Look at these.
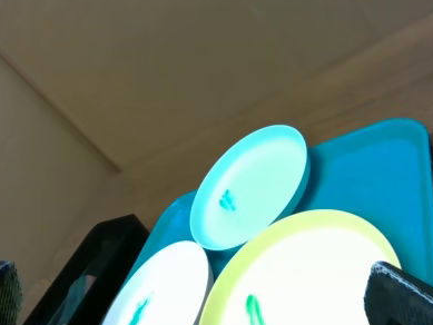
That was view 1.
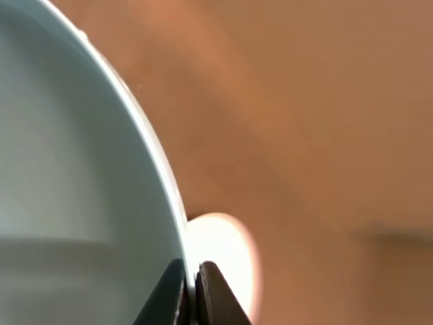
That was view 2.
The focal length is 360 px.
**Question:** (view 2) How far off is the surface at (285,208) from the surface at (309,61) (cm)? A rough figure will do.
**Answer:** about 23 cm

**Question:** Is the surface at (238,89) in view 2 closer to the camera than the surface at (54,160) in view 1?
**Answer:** yes

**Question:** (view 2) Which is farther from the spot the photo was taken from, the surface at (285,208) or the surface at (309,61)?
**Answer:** the surface at (285,208)

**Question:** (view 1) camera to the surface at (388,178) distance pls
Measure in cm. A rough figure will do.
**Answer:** about 35 cm

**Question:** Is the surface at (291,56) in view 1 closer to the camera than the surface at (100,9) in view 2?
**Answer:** no

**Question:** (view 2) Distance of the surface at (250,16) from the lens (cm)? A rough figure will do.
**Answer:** about 47 cm

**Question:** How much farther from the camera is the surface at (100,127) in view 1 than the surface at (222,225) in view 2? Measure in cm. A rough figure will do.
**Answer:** 57 cm

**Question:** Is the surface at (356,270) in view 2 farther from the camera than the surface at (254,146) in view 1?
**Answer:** yes

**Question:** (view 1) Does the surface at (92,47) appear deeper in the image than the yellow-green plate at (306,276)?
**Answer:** yes

